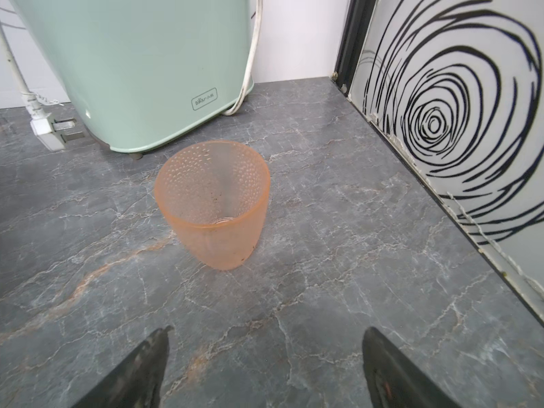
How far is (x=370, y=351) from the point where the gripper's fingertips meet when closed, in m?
0.04

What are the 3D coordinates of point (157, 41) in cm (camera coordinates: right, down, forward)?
(-10.7, -14.0, 20.8)

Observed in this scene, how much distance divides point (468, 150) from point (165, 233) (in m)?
0.35

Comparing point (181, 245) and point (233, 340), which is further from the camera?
point (181, 245)

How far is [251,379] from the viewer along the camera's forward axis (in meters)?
0.15

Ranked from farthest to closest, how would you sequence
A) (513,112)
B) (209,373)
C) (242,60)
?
(242,60)
(513,112)
(209,373)

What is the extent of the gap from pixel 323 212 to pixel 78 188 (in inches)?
10.34

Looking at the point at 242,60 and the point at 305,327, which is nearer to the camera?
the point at 305,327

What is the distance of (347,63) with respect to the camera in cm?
43.8

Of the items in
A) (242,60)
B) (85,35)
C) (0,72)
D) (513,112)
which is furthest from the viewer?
(0,72)

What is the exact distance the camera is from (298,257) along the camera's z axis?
20.5 centimetres

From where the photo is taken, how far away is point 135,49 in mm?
199

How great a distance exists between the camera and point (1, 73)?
337 millimetres

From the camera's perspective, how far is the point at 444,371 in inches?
6.33

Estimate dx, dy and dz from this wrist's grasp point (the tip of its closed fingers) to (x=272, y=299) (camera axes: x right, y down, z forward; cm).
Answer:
(0.2, 2.0, 8.7)

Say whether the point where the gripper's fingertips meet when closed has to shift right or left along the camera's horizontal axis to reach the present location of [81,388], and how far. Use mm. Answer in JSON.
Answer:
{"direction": "left", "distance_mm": 120}

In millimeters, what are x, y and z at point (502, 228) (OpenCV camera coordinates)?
(246, 25, 251)

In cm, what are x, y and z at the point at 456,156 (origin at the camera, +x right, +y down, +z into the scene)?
(22.8, -5.5, 28.8)

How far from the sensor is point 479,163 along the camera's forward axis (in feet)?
0.87

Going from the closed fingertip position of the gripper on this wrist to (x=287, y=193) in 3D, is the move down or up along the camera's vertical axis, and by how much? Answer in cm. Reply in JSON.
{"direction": "up", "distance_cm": 6.0}

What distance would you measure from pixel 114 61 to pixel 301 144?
21.0 cm

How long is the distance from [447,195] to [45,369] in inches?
16.81

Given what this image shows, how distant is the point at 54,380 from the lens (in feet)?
0.47

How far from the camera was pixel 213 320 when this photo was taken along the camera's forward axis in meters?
0.17

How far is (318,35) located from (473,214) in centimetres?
35.7

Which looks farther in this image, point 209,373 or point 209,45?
point 209,45

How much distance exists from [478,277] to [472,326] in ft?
0.15
